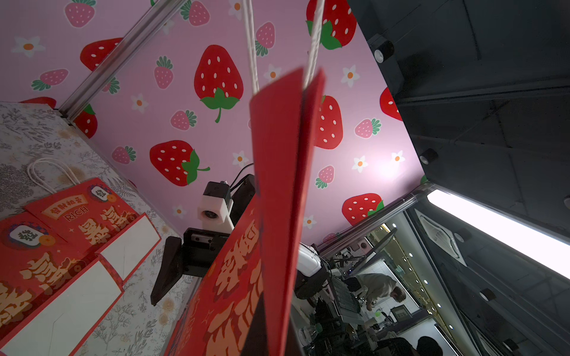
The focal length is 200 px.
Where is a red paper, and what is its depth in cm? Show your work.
Pixel: (86, 213)
Edges: (60, 234), (105, 184)
Span in pixels = √((105 − 60)² + (234 − 184)²) = 67 px
Physical span ≈ 18.3 cm
Depth = focal length × physical span / span in pixels = 200 × 18.3 / 67 = 54.6 cm
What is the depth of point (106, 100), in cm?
68.0
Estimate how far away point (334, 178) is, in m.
0.765
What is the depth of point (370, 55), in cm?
63.7
